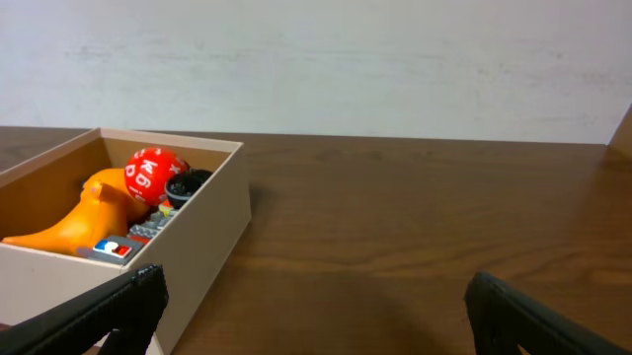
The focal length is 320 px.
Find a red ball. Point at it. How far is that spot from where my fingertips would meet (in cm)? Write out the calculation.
Where the fingertips would meet: pixel (312, 293), depth ≈ 9.5 cm
Red ball: pixel (154, 164), depth ≈ 31.9 cm
Ahead = object depth − fingertip depth = 31.9 − 9.5 = 22.4 cm
Right of the fingertips ≈ -15.8 cm
Down from the fingertips ≈ -4.7 cm
Straight-line distance = √(ahead² + right² + down²) = √(22.4² + (-15.8)² + (-4.7)²) = 27.8 cm
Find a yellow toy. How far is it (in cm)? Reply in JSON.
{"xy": [109, 207], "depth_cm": 29.6}
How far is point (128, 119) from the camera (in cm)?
62.8
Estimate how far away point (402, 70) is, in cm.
56.0
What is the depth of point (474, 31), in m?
0.524
